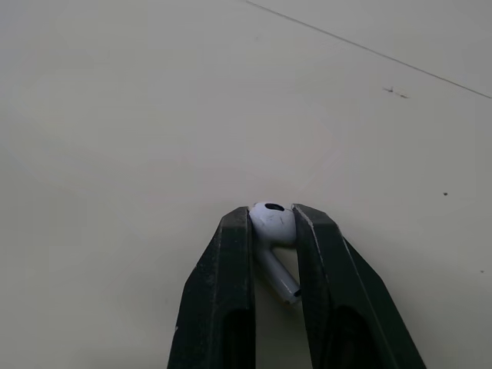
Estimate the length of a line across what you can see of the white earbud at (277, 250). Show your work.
Physical size ≈ 3.0 cm
Opposite edges: (269, 203), (286, 301)
Size in pixels = √((286 − 269)² + (301 − 203)²) = 99 px
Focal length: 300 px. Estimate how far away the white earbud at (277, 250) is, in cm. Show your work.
Depth = focal length × physical size / size in pixels = 300 × 3.0 / 99 = 9.1 cm
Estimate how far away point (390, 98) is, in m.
0.141
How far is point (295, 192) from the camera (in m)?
0.106
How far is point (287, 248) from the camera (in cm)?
9.4
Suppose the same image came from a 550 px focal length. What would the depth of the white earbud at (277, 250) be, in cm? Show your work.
Depth = focal length × physical size / size in pixels = 550 × 3.0 / 99 = 16.7 cm
